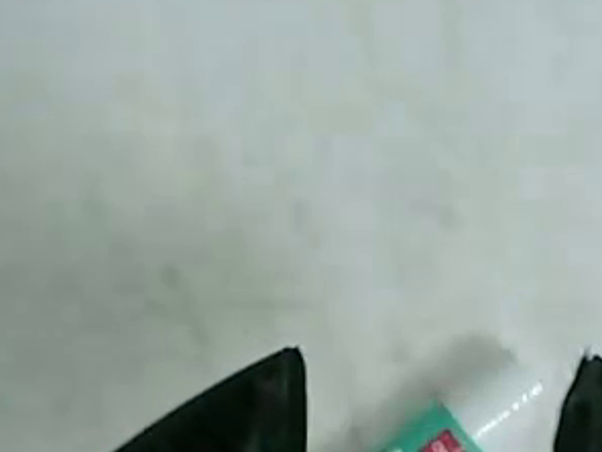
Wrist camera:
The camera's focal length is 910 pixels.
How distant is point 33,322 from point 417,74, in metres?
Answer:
0.130 m
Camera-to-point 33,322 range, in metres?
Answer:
0.265 m
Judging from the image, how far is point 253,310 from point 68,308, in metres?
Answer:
0.053 m
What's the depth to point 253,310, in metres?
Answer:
0.254 m
